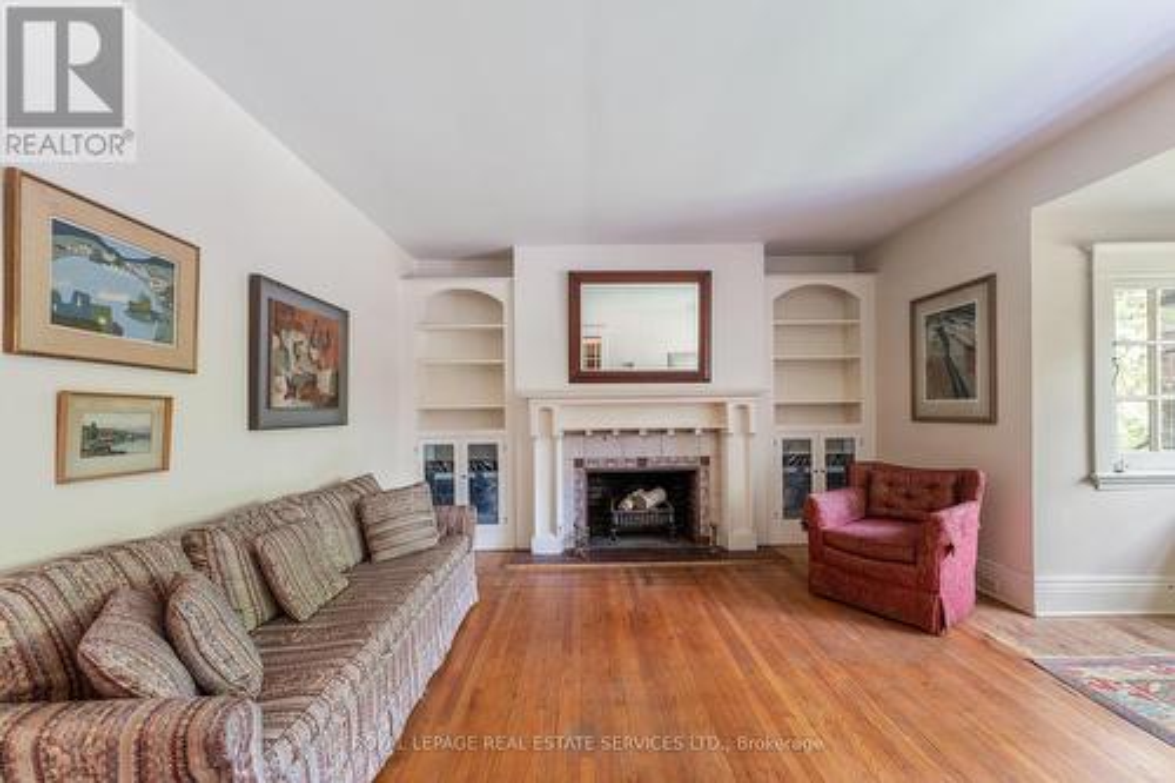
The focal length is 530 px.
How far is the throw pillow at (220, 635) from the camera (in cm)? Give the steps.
Edges: (173, 576), (254, 698)
Actual size ≈ 40.8 cm
Size in the image = √((254 - 173)² + (698 - 576)²) = 146 px
Depth = focal length × actual size / size in the image = 530 × 40.8 / 146 = 148.1 cm
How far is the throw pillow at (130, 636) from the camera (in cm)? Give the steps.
Edges: (77, 663), (183, 664)
Actual size ≈ 25.8 cm
Size in the image = √((183 - 77)² + (664 - 663)²) = 106 px
Depth = focal length × actual size / size in the image = 530 × 25.8 / 106 = 129.0 cm
